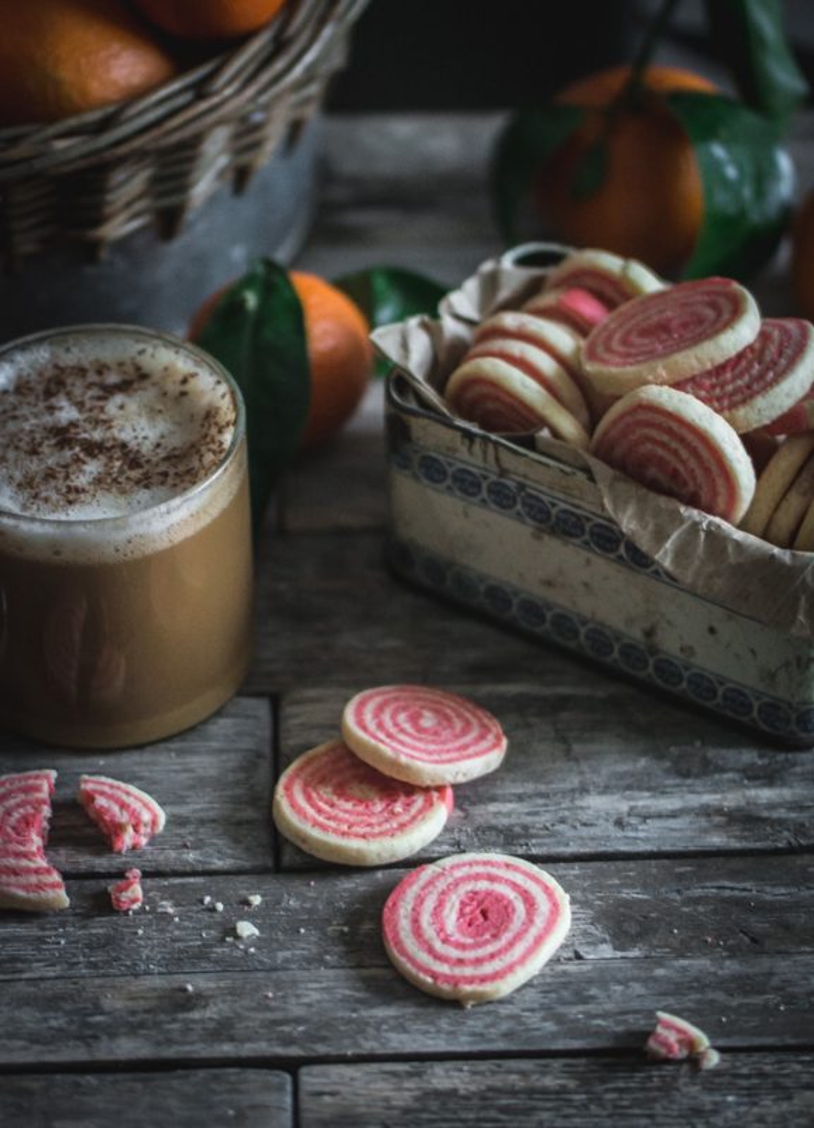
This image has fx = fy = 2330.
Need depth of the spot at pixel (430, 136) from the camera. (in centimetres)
94.9

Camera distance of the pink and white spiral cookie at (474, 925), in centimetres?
61.8

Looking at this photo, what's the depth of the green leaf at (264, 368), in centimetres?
72.2

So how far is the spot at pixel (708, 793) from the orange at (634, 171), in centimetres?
26.0

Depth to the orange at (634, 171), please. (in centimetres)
82.5

